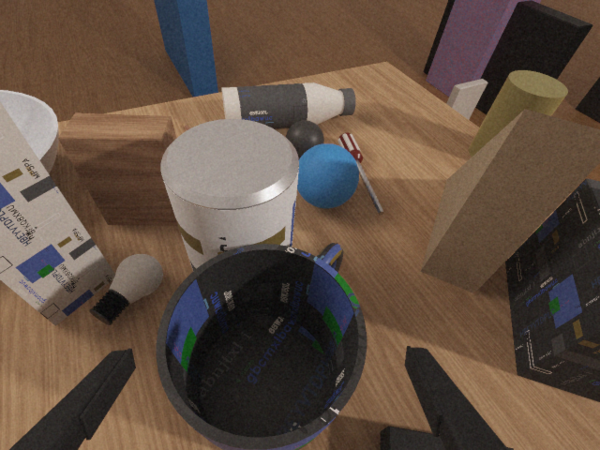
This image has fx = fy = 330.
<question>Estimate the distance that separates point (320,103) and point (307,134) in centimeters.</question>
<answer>6.1</answer>
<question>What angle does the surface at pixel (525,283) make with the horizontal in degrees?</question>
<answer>90</answer>
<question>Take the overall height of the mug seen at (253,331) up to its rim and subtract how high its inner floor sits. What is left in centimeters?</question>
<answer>7.6</answer>
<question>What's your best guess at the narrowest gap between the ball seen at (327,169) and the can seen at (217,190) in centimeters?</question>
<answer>3.7</answer>
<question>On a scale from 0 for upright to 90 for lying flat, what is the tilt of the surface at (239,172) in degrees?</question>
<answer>90</answer>
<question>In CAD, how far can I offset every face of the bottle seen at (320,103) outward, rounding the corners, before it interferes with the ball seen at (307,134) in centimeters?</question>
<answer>1.8</answer>
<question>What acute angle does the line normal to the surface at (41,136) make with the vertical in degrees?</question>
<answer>53</answer>
